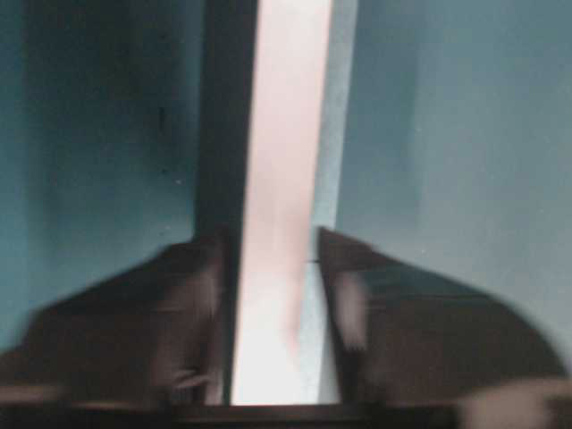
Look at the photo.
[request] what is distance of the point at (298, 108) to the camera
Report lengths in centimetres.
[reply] 12.9 centimetres.
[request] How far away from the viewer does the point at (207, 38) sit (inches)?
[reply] 6.8 inches.
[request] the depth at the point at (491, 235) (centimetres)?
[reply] 19.5 centimetres.
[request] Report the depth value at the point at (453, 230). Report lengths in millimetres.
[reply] 194 millimetres.
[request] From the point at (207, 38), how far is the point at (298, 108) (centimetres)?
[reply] 5.9 centimetres.
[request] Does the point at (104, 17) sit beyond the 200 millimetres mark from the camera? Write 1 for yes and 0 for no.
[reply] 0
